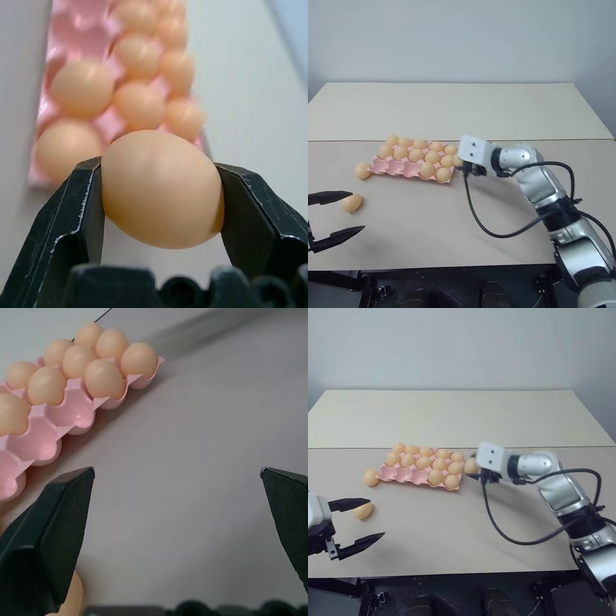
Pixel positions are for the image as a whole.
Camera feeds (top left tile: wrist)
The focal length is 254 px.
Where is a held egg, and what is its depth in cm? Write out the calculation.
Location: (160, 188)
Opposite edges: (102, 189), (222, 189)
Apparent span = 222 - 102 = 120 px
Physical span ≈ 4.1 cm
Depth = focal length * physical span / apparent span = 254 * 4.1 / 120 = 8.7 cm
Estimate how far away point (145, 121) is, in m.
0.181
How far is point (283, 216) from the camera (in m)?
0.064
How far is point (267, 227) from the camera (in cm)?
6.3
